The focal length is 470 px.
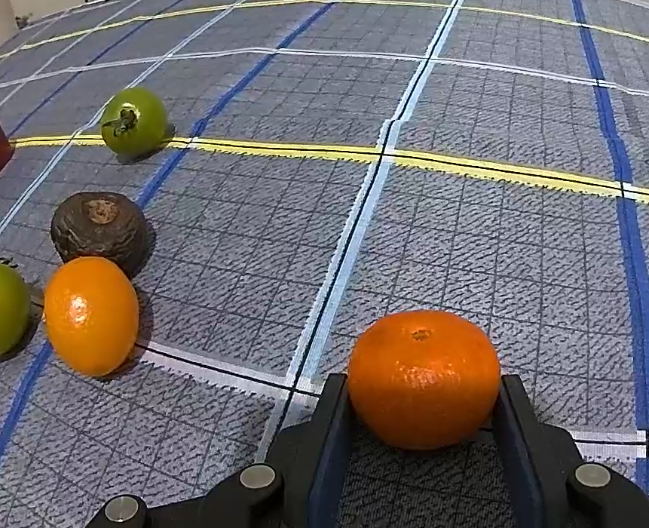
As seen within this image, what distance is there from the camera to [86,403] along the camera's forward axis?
14.3cm

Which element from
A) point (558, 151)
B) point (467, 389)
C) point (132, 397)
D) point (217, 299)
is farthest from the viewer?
point (558, 151)

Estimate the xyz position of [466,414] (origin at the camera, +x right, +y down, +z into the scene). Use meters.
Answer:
(0.032, 0.035, 0.098)

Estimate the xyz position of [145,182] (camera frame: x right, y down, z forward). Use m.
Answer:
(-0.090, -0.039, 0.216)

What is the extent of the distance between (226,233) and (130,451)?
0.091 meters

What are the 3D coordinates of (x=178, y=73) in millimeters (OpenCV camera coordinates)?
(-109, -133, 300)

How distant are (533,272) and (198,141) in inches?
6.89

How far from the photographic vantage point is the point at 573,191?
0.552 ft

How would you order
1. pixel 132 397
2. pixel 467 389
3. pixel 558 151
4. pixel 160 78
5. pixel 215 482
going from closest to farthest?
pixel 467 389, pixel 215 482, pixel 132 397, pixel 558 151, pixel 160 78

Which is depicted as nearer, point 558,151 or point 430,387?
point 430,387

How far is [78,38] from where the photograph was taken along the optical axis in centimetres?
45.0

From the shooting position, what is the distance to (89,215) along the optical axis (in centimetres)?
16.4

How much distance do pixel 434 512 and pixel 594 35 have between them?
336mm

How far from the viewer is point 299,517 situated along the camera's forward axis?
0.072 m

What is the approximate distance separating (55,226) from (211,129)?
0.106 m

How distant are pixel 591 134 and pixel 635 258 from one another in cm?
8.2

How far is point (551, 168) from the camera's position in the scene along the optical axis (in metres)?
0.179

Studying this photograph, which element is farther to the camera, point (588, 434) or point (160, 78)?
point (160, 78)

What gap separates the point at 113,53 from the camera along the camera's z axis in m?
0.368

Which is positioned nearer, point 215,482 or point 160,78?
point 215,482

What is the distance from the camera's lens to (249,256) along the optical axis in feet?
0.566

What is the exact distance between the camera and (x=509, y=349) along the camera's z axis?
0.130 meters

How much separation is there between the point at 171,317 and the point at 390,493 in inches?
3.80
